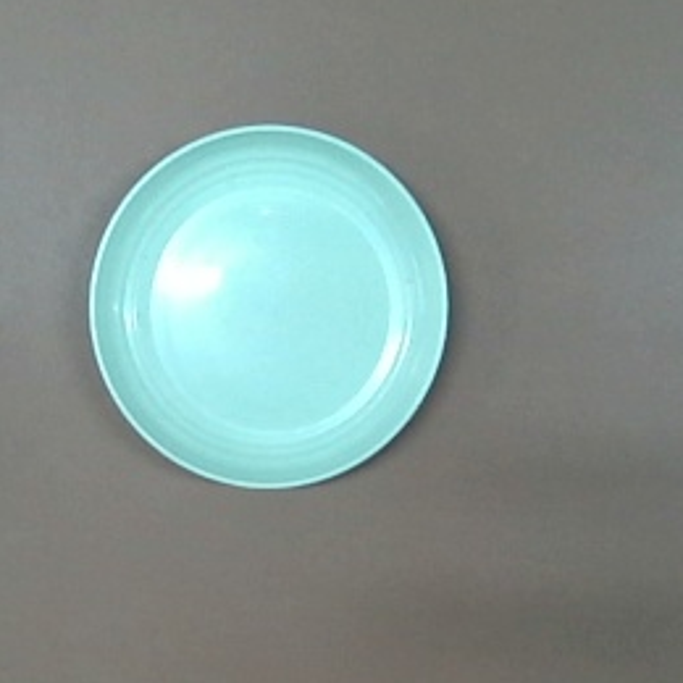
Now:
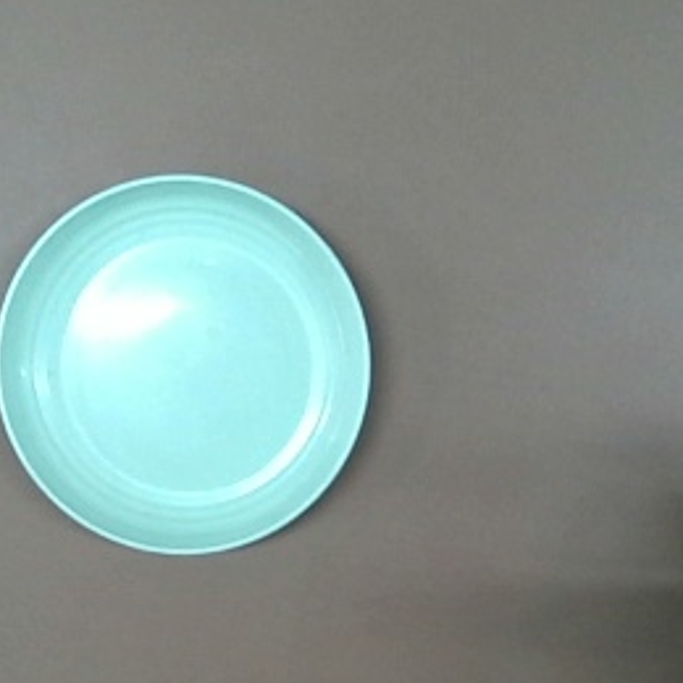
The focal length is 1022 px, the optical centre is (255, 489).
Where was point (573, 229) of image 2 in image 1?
[641, 182]
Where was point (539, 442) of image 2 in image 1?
[604, 386]
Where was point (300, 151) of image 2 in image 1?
[383, 104]
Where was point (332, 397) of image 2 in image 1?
[410, 339]
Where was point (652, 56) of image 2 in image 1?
out of view
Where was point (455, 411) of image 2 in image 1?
[525, 355]
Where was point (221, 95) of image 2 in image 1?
[308, 50]
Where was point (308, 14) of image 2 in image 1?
out of view
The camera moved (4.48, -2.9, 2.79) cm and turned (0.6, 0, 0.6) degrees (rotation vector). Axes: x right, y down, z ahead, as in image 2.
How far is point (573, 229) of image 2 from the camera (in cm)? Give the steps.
Same point in image 1: (641, 182)
Lens distortion: small
Without the rotation = (641, 182) rotated by (-0.6, 0, -0.6) degrees = (637, 190)
Shift in x = 637 − 573 = 64 px
Pixels from centre = 637 − 255 = 382 px
Depth = (focal length × move right − pixels from centre × move ahead) / shift = (1022 × 4.48 − 382 × 2.79) / 64 = (4578.56 − 1065.78) / 64 = 3512.78 / 64 = 54.9 cm
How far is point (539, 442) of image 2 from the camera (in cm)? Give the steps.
Same point in image 1: (604, 386)
Lens distortion: small
Without the rotation = (604, 386) rotated by (-0.6, 0, -0.6) degrees = (603, 393)
Shift in x = 603 − 539 = 64 px
Pixels from centre = 603 − 255 = 348 px
Depth = (focal length × move right − pixels from centre × move ahead) / shift = (1022 × 4.48 − 348 × 2.79) / 64 = (4578.56 − 970.92) / 64 = 3607.64 / 64 = 56.4 cm
